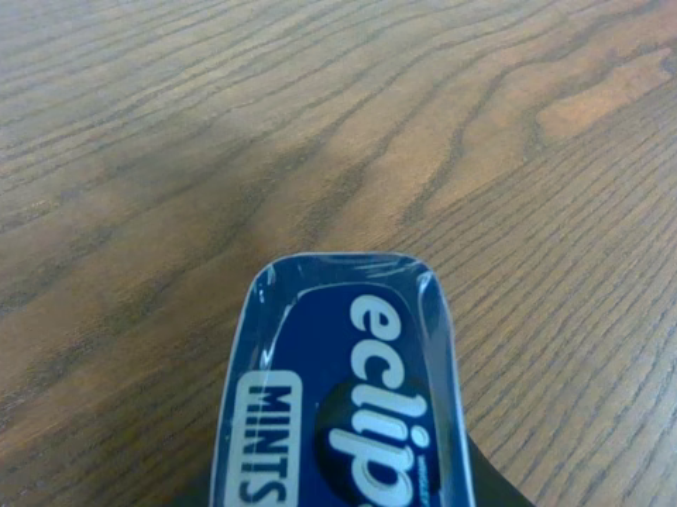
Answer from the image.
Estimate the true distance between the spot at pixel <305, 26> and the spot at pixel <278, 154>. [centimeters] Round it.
About 8 cm.
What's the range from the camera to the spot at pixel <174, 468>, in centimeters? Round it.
About 11 cm.
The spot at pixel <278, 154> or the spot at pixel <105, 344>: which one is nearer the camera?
The spot at pixel <105, 344>.
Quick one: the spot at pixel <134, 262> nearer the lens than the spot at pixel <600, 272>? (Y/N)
Y.
